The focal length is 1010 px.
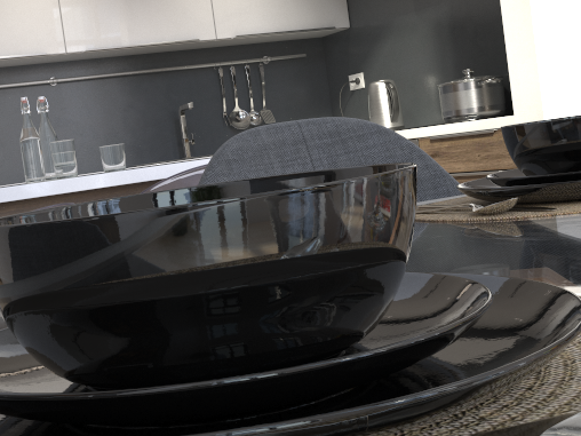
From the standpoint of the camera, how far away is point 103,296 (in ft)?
0.97

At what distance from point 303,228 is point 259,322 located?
31mm

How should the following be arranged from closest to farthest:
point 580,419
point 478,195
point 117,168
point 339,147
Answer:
1. point 580,419
2. point 478,195
3. point 339,147
4. point 117,168

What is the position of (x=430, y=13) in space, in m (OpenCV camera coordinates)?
(0.68, -1.01, 5.06)

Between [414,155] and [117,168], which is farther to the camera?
[117,168]

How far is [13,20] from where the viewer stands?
480cm

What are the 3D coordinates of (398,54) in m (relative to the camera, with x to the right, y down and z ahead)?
(0.56, -0.85, 5.34)

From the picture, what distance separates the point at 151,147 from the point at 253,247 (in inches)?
207

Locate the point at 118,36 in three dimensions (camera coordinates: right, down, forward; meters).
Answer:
(-0.87, -0.92, 5.05)

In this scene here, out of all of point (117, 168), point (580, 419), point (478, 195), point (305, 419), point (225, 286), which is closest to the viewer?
point (305, 419)

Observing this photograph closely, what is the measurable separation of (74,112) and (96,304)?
512cm

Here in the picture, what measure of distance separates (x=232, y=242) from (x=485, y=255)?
40cm

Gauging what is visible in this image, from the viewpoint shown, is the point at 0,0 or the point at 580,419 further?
the point at 0,0

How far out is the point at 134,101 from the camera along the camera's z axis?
5426 mm

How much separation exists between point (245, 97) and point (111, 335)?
549cm

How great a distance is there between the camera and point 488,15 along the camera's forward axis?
185 inches

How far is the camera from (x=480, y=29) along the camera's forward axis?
4.76 meters

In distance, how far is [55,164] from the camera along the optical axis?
10.1ft

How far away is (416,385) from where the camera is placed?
0.32m

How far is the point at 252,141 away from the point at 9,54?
369cm

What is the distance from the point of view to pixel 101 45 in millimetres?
5010

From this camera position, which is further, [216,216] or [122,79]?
[122,79]

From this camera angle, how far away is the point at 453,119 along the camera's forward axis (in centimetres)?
455
